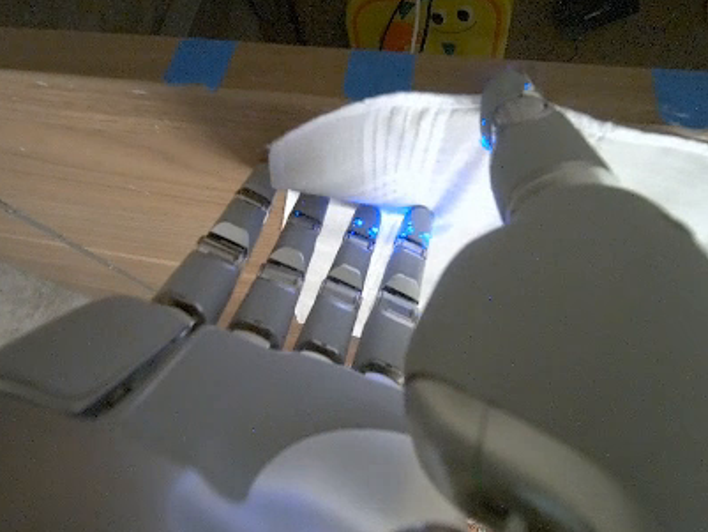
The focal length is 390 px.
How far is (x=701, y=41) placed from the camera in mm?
714

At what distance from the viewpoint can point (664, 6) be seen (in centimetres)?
69.8

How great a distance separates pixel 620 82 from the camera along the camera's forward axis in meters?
0.11

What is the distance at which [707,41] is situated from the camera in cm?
71.3
